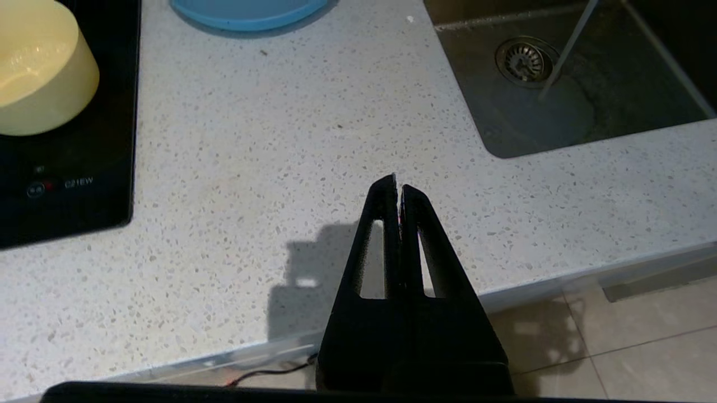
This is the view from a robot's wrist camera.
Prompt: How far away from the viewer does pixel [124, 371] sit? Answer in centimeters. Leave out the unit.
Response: 23.8

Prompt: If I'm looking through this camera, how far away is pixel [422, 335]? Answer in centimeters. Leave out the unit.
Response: 7.7

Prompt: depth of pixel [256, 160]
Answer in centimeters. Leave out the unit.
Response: 30.2

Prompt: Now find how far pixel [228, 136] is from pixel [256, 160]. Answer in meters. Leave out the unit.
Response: 0.035

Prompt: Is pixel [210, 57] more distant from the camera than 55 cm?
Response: No

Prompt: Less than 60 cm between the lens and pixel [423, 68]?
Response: Yes

